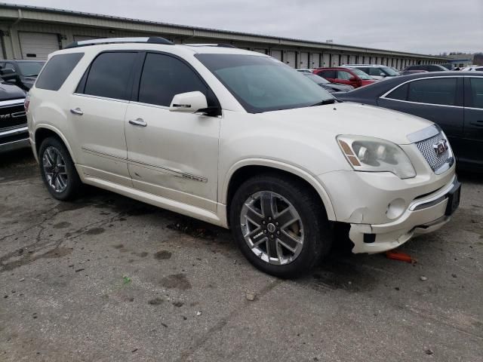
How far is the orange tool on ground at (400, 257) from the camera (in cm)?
336.7
